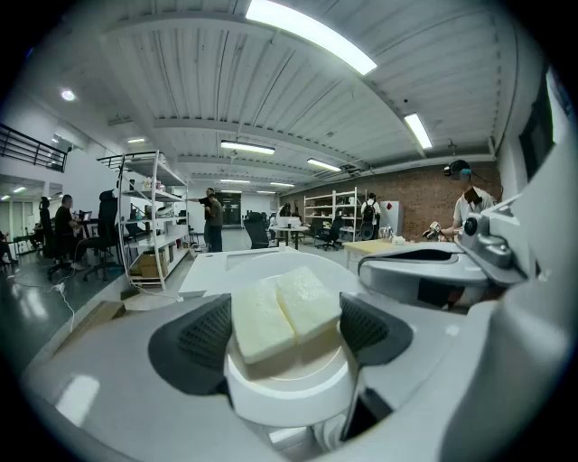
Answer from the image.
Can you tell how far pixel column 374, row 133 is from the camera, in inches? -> Around 78.3 in.
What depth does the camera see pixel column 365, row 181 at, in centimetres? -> Around 373.7 cm.
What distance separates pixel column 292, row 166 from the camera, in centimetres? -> Around 422.5 cm.
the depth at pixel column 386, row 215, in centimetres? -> Around 278.3 cm.
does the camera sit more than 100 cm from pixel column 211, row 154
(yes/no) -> Yes.
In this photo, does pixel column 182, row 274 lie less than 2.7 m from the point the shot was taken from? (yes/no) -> Yes.
